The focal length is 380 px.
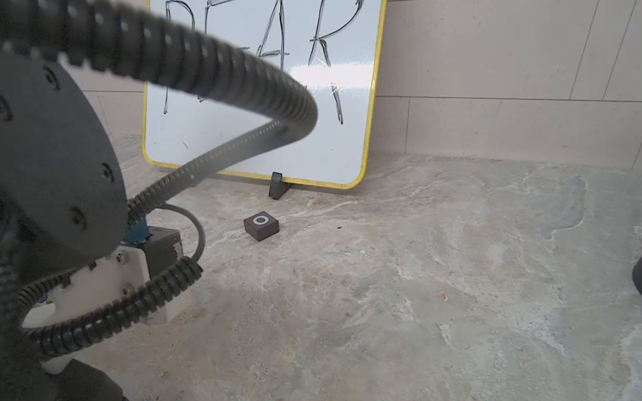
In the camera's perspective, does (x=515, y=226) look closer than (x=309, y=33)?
Yes

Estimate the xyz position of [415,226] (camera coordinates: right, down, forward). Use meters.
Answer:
(0.104, 0.030, 0.427)

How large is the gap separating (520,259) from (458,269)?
63 mm

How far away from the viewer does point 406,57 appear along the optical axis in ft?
1.91

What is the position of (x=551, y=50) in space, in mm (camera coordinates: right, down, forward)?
(299, -179, 525)

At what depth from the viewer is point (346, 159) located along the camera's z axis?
1.583 feet

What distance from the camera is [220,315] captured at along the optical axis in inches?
12.84

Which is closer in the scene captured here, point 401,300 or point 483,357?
point 483,357

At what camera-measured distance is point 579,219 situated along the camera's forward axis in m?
0.42

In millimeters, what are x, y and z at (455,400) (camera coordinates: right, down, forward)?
(92, 129, 252)

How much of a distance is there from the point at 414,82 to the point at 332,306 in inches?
15.25

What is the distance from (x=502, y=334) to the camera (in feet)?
0.98

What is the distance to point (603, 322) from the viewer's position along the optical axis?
0.30 meters

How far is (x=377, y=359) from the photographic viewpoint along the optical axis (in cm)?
28.2

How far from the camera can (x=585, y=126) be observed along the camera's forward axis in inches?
21.52

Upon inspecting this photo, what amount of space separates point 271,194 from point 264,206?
2.0 centimetres

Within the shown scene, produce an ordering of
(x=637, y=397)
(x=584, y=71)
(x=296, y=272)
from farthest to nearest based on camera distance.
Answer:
(x=584, y=71) → (x=296, y=272) → (x=637, y=397)

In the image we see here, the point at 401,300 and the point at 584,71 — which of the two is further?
the point at 584,71

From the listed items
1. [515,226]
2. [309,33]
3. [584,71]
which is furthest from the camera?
[584,71]

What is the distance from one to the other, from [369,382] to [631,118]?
1.659 feet

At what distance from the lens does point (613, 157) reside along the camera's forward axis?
1.801 ft

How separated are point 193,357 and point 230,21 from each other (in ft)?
1.35

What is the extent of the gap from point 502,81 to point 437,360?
417mm
